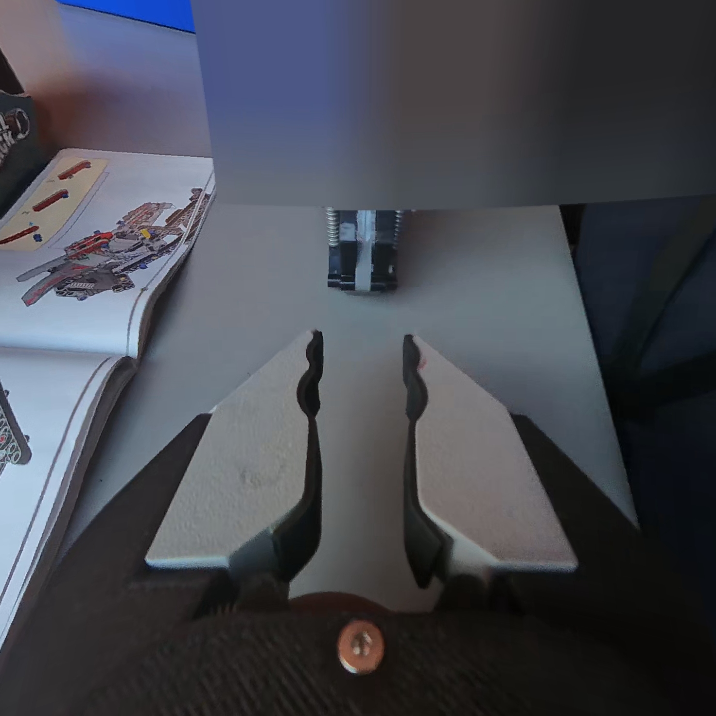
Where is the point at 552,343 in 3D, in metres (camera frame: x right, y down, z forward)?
(0.111, -0.007, 0.220)

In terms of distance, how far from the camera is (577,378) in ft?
0.68

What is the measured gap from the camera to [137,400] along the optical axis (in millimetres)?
193

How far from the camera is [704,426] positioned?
17.6 centimetres

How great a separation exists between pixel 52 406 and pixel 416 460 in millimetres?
168

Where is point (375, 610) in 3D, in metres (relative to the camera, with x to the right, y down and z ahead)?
(0.007, 0.095, 0.144)

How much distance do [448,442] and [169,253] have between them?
0.23m

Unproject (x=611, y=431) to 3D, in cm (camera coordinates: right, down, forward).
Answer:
(12.5, 3.7, 18.9)

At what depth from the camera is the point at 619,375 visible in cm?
21.5

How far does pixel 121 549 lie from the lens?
64 millimetres

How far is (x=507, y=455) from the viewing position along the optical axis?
0.08 m

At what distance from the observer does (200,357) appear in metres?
0.21

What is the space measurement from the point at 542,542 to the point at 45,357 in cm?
21.8

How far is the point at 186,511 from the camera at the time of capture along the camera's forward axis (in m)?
0.07

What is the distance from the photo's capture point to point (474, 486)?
7.4 centimetres
